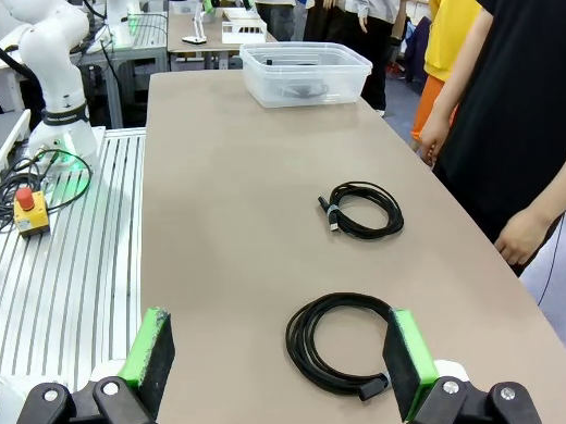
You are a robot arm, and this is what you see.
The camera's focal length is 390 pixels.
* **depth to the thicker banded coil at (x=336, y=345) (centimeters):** 47.3
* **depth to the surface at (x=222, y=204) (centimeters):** 66.4
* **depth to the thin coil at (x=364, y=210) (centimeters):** 68.6
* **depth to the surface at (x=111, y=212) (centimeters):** 83.4
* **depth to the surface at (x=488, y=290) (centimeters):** 56.2
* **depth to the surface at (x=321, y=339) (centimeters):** 47.8
